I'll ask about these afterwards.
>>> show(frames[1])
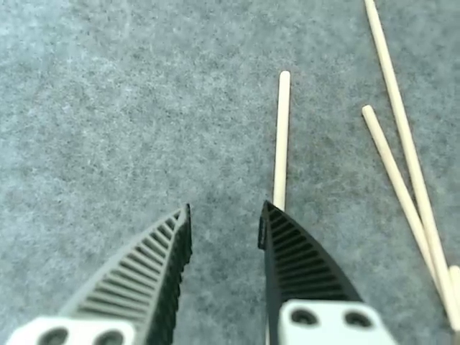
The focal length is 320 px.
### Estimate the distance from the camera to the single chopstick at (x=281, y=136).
approximately 0.176 m

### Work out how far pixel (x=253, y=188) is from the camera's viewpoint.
approximately 0.169 m

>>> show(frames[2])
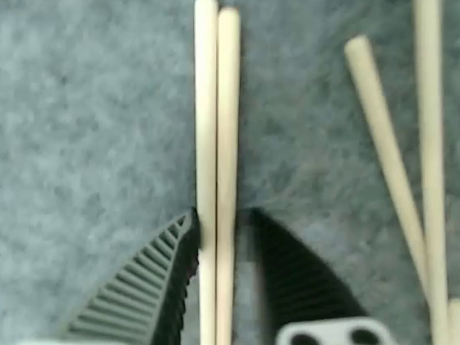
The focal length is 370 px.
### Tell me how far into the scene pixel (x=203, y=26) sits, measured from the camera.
approximately 0.095 m

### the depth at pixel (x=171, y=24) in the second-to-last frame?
approximately 0.182 m

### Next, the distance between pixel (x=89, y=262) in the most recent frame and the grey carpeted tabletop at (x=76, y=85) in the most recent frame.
approximately 0.058 m

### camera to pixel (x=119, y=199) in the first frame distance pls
approximately 0.157 m

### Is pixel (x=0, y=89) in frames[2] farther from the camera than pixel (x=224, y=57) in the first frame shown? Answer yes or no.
no

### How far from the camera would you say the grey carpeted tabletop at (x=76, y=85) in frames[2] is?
approximately 0.103 m

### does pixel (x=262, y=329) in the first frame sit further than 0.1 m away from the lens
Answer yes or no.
yes

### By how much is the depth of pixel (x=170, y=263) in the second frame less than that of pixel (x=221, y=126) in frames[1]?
0.075 m

